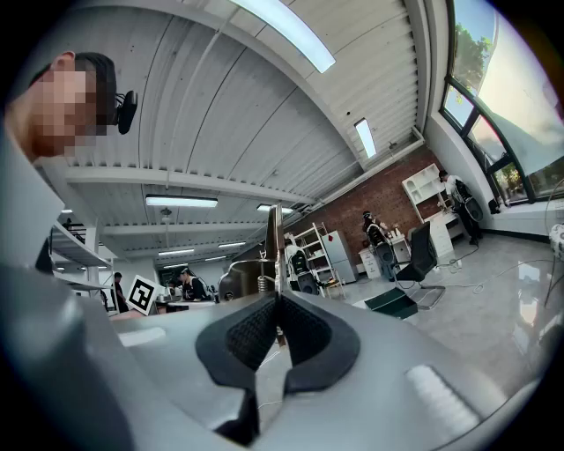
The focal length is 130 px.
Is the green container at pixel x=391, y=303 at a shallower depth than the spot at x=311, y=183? yes
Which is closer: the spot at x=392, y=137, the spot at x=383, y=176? spot at x=392, y=137
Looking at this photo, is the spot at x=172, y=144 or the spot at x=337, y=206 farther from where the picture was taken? spot at x=337, y=206
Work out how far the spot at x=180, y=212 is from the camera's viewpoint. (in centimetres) 258
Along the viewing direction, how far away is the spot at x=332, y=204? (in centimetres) 406
